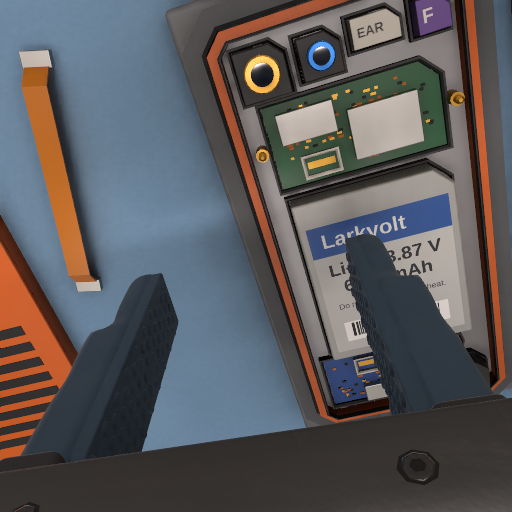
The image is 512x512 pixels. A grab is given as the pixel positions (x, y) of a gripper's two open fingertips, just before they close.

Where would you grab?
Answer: [[25, 184], [102, 182]]

